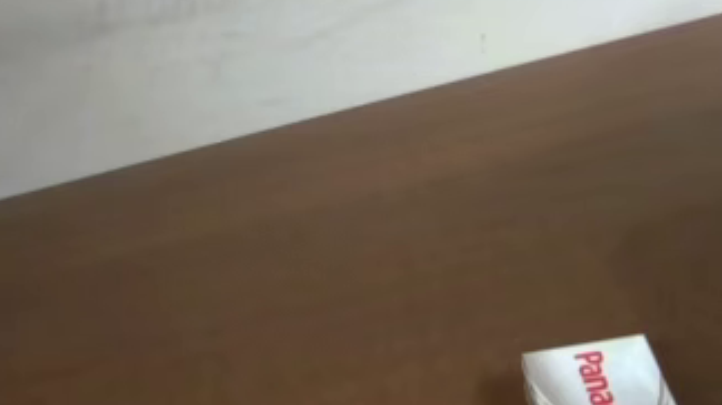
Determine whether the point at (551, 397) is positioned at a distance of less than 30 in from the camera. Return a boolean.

True

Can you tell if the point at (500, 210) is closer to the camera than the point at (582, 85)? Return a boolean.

True

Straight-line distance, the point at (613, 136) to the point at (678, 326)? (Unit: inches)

About 7.5 in, straight-line.

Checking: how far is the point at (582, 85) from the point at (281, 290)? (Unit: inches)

Around 11.8 in.

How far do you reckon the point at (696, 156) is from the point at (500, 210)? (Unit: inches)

It's about 5.0 in.

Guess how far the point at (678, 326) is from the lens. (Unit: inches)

Estimated at 13.0 in.

